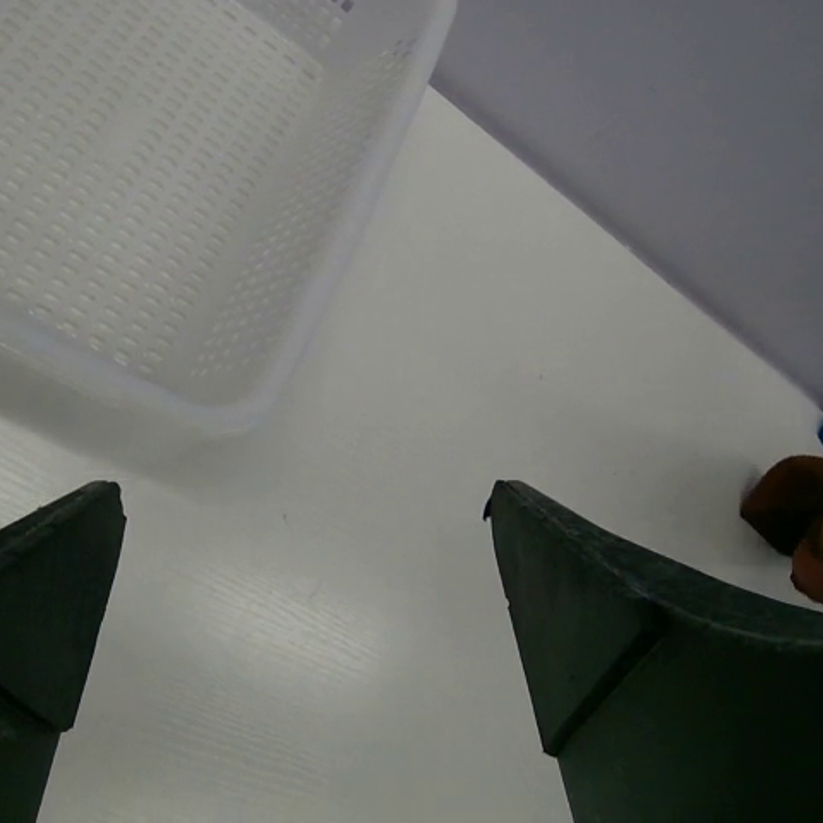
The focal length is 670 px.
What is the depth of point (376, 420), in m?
0.443
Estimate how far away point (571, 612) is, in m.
0.103
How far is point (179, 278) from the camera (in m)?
0.397
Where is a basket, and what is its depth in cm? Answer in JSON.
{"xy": [124, 189], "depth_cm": 39.3}
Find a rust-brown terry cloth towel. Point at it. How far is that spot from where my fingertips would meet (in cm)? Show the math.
Where the fingertips would meet: pixel (305, 494), depth ≈ 14.9 cm
Rust-brown terry cloth towel: pixel (813, 504), depth ≈ 54.5 cm
Ahead = object depth − fingertip depth = 54.5 − 14.9 = 39.6 cm
Right of the fingertips ≈ 40.1 cm
Down from the fingertips ≈ 5.3 cm
Straight-line distance = √(ahead² + right² + down²) = √(39.6² + 40.1² + 5.3²) = 56.6 cm
